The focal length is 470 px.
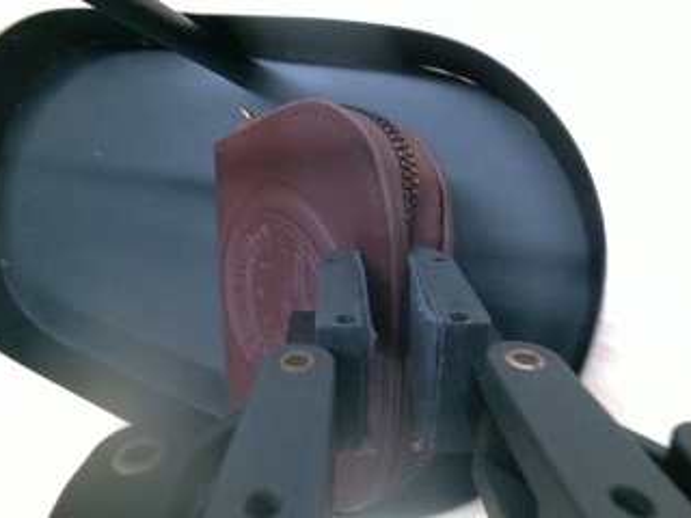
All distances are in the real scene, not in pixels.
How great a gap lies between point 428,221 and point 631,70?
0.08 meters

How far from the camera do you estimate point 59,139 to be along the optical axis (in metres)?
0.23

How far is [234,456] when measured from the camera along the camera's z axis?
5.3 centimetres

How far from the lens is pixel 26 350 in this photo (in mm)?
212

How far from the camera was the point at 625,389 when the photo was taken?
13.9 cm

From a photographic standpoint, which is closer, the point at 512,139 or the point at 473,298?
the point at 473,298

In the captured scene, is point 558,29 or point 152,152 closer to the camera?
point 558,29

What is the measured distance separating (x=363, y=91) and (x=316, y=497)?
0.15 metres

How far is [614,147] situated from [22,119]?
0.27m

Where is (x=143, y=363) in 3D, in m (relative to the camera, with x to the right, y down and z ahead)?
(-0.090, 0.047, 0.207)

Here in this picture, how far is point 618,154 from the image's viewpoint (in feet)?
0.47

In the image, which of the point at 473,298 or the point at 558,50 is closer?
the point at 473,298

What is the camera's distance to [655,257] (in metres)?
0.14

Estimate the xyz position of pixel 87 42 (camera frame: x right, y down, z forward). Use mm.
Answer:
(-122, -103, 219)

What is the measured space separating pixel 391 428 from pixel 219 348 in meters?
0.11

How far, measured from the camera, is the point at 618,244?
14.1 centimetres

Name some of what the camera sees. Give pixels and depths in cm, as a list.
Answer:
- black oval tray (3, 268): 24.4 cm

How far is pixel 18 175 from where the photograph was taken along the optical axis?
9.64 inches
